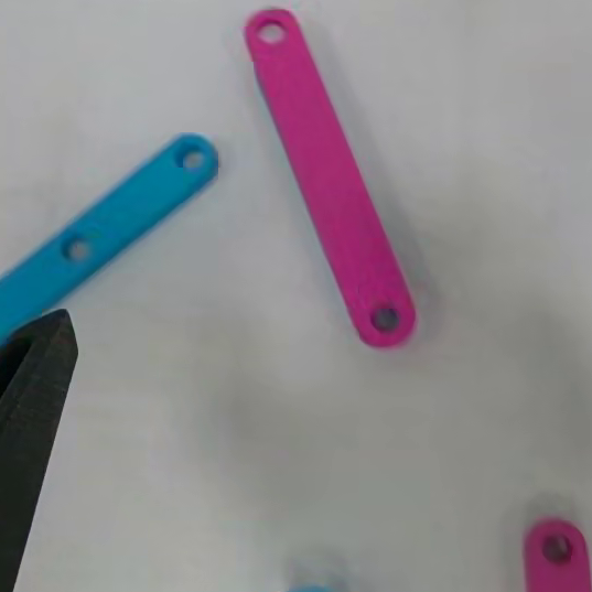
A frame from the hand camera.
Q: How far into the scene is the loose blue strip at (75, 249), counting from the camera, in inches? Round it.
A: 10 in
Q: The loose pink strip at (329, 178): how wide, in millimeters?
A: 21 mm
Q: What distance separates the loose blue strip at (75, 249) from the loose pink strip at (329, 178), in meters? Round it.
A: 0.09 m
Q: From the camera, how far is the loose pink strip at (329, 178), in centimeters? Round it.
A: 24 cm
